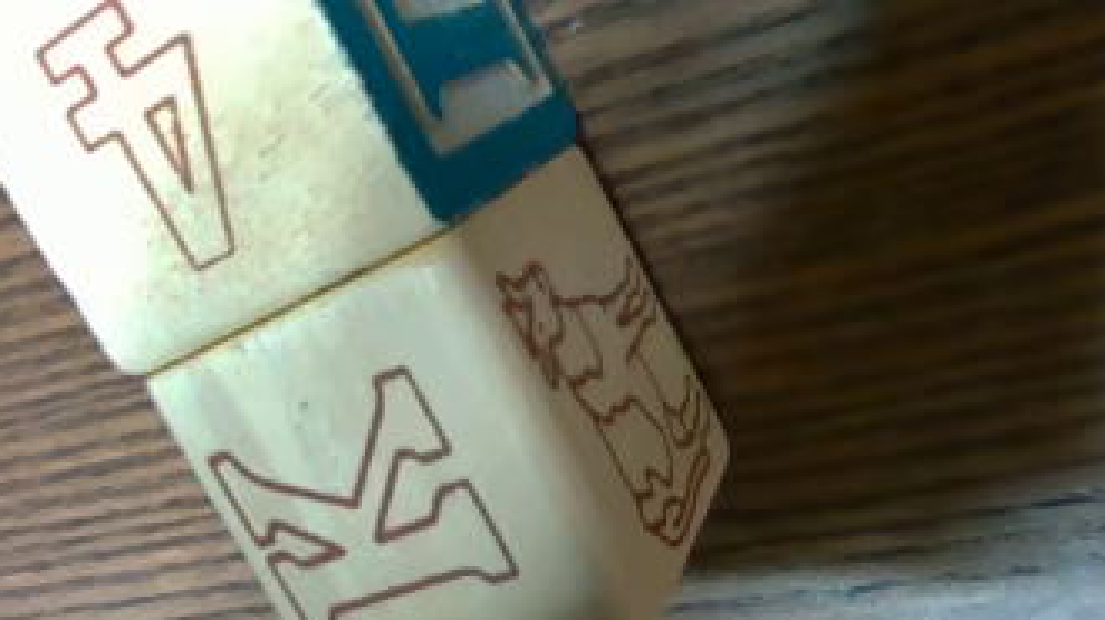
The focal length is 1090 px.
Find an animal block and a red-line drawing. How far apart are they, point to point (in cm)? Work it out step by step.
Animal block: pixel (453, 437), depth ~ 7.2 cm
Red-line drawing: pixel (370, 544), depth ~ 7.7 cm
Gap in the image plane ~ 1.1 cm
Depth gap = 7.7 - 7.2 = 0.5 cm
Straight-line distance = sqrt(gap in the image plane**2 + depth gap**2) = sqrt(1.1**2 + 0.5**2) = 1.2 cm
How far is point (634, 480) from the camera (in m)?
0.079
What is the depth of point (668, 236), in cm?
9.6
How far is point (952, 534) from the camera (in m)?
0.096
